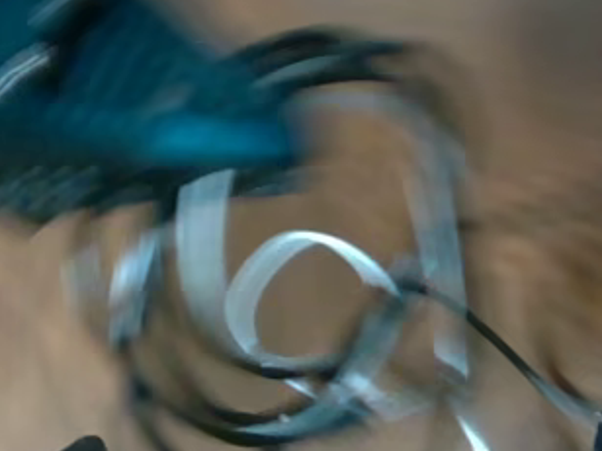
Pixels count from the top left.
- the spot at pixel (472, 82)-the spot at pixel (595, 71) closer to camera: The spot at pixel (595, 71)
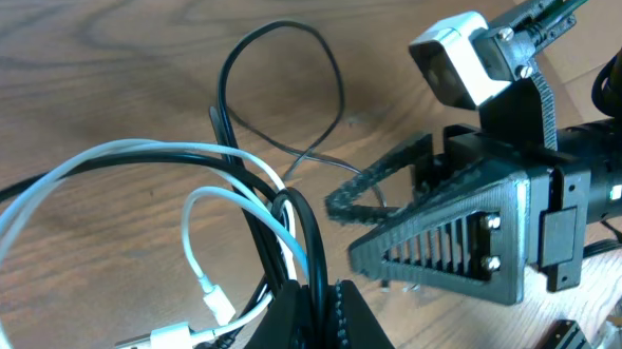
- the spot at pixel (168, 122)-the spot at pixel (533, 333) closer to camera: The spot at pixel (168, 122)
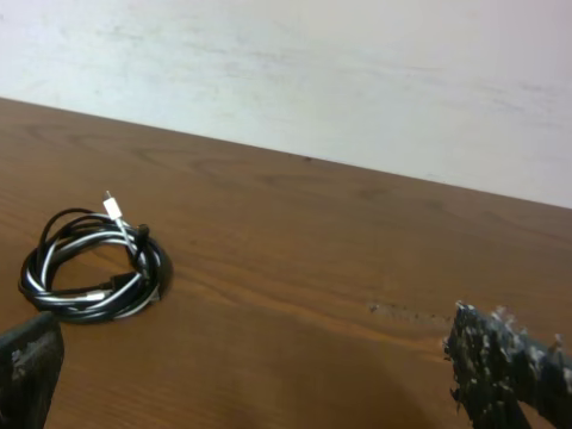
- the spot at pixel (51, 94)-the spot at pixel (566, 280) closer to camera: The spot at pixel (566, 280)
